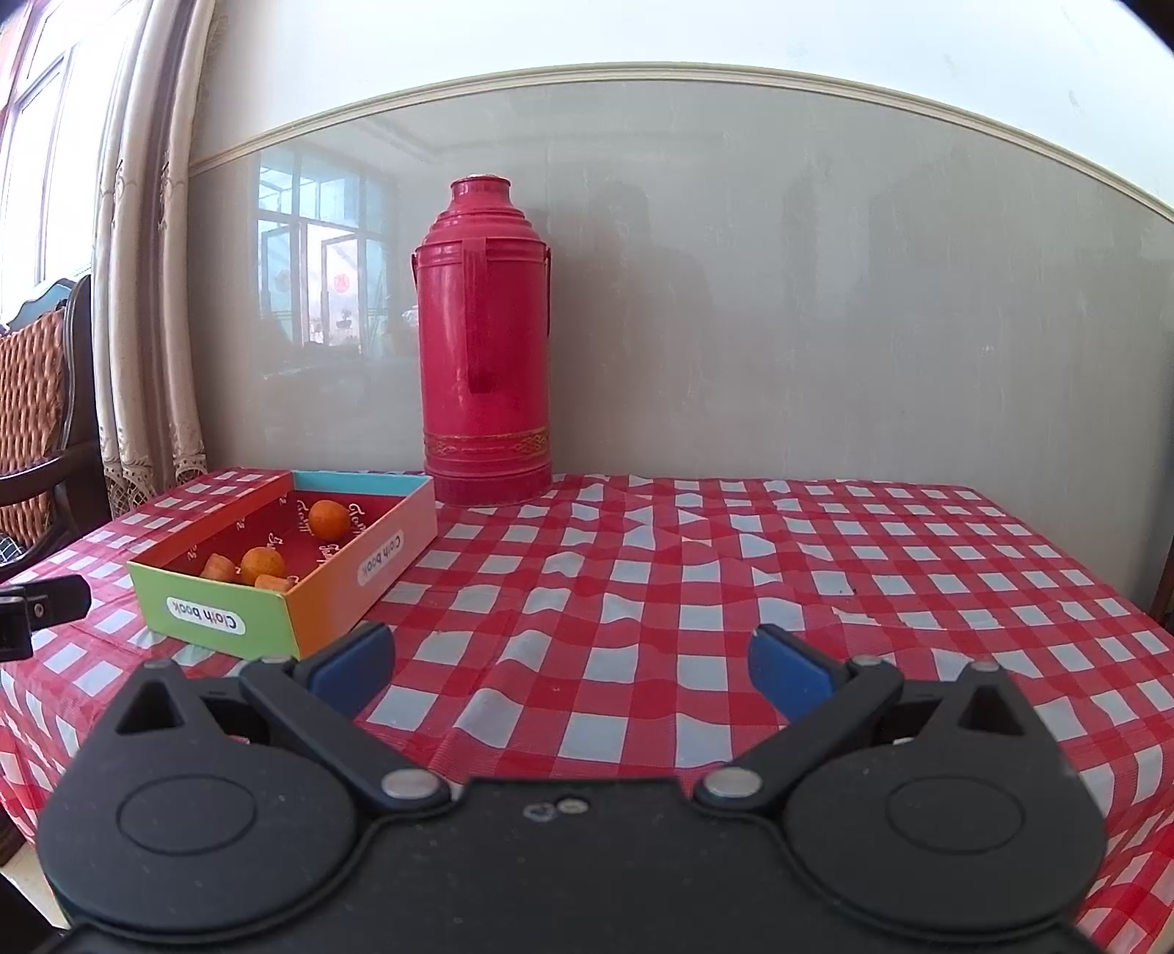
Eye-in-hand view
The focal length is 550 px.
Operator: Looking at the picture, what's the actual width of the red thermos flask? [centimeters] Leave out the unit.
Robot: 14.3
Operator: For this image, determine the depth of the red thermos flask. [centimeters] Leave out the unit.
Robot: 52.3
